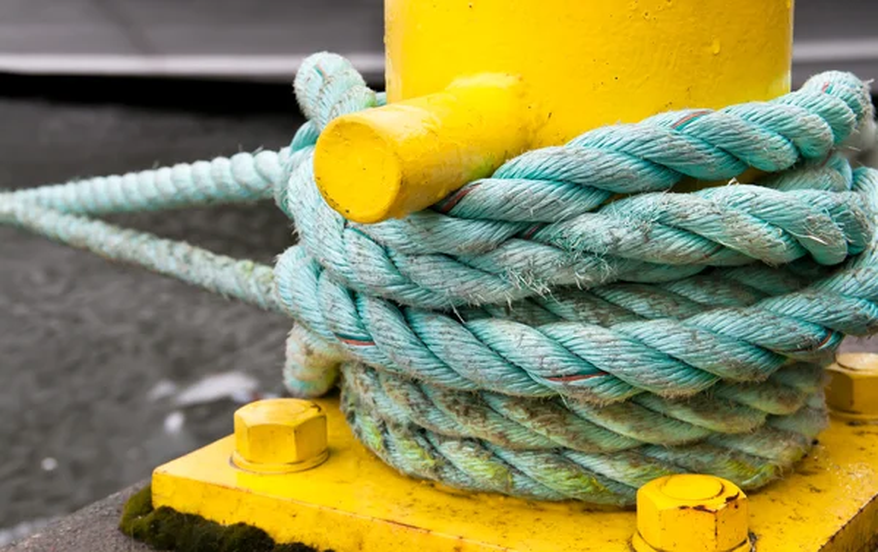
Q: I'm trying to figure out if the yellow bollard arm or pixel column 233, row 172 is closer to the camera. Which?
A: The yellow bollard arm.
Q: Work out how far the hexagonal nut near column 280, row 435 is from the camera's viewpoint. Use millimeters.
A: 901mm.
Q: Using depth, how far is the yellow bollard arm near column 420, row 147 from pixel column 376, row 157? Use millimeters.
A: 20mm.
Q: what is distance of pixel column 376, row 157 to the camera
Use millimeters.
A: 747mm.
Q: Report the depth value at pixel column 499, row 133. Use millimeters.
A: 803mm.
Q: What is the depth value of pixel column 428, row 236? Use millimeters.
A: 799mm.
Q: Give me the direct distance from pixel column 233, row 172 to pixel column 499, row 133. Use millimeters.
A: 271mm.
Q: Taking depth into account, what's the distance between the hexagonal nut near column 280, row 435 and pixel column 428, row 236? Use millimeters.
A: 168mm.
